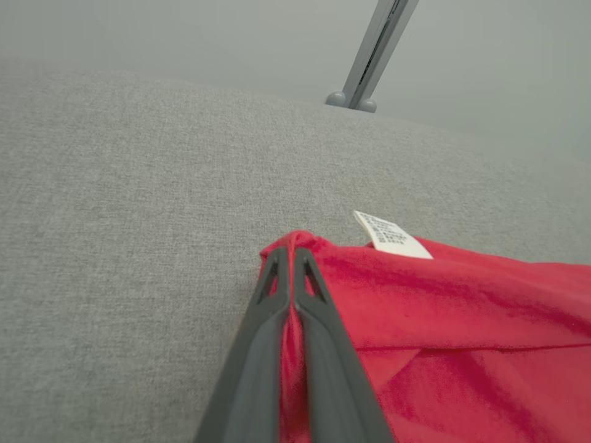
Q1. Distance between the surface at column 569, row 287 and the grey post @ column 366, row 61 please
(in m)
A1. 0.551 m

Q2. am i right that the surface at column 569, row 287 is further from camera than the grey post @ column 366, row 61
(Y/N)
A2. N

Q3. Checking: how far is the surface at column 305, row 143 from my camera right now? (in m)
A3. 0.246 m

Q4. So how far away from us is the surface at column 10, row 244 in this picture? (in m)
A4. 0.132 m

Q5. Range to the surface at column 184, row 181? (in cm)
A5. 18.2 cm

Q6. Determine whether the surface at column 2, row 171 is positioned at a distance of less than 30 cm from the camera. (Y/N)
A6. Y

